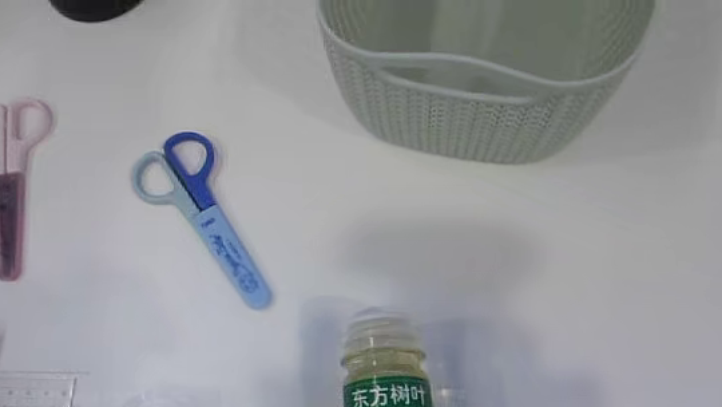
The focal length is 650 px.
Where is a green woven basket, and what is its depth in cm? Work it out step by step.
Position in the image: (482, 67)
Opposite edges: (336, 81), (621, 81)
Span in the image = 621 − 336 = 285 px
Physical span ≈ 13.1 cm
Distance = focal length × physical span ÷ span in the image = 650 × 13.1 ÷ 285 = 29.9 cm
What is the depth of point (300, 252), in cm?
36.9
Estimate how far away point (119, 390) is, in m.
0.357
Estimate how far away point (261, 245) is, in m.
0.374
